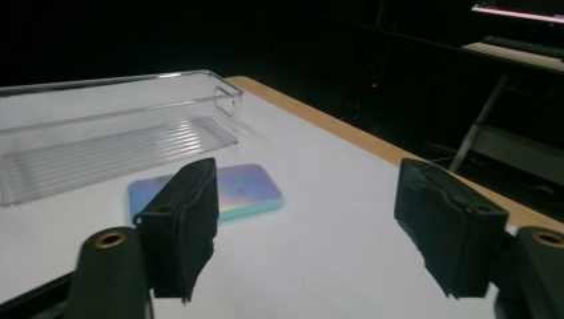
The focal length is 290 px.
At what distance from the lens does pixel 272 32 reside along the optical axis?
1.383 metres

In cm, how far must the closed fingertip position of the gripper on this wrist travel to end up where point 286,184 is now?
22.7

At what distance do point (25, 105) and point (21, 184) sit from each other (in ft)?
0.311

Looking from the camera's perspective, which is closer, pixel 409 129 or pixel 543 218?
pixel 543 218

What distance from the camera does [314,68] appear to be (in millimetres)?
1548

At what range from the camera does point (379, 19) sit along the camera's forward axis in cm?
173.2

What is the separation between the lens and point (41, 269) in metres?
0.212

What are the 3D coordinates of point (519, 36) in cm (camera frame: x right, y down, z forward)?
(103.1, -53.3, 124.4)

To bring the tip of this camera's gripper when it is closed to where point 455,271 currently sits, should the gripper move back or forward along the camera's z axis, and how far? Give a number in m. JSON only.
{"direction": "back", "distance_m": 0.042}

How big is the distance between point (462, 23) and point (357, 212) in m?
1.425

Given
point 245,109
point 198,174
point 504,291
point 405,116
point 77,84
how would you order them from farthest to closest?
point 405,116, point 245,109, point 77,84, point 198,174, point 504,291

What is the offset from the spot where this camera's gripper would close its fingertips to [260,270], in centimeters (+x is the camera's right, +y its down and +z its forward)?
(-2.6, 8.4, 12.3)

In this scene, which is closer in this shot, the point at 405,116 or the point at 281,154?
the point at 281,154

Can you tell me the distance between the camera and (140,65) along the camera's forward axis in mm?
1049

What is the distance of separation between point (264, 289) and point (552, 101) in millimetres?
1679

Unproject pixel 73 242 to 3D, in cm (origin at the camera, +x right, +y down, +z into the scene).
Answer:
(-17.0, 6.8, 23.4)

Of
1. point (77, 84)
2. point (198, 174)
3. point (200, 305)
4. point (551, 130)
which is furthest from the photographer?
point (551, 130)

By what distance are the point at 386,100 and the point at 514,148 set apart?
70.6 centimetres

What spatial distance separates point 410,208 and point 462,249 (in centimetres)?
2.3

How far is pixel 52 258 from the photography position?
0.724 ft

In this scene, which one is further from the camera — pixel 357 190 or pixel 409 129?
pixel 409 129

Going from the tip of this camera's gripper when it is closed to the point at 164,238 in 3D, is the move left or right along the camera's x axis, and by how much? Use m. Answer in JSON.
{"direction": "left", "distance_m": 0.036}

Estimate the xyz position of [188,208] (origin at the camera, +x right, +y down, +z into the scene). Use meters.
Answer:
(-0.023, 0.012, 0.070)

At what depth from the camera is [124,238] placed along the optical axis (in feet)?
0.211

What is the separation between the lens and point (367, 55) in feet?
5.708

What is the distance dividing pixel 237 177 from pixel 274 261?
0.109m

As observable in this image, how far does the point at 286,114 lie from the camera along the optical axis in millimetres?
503
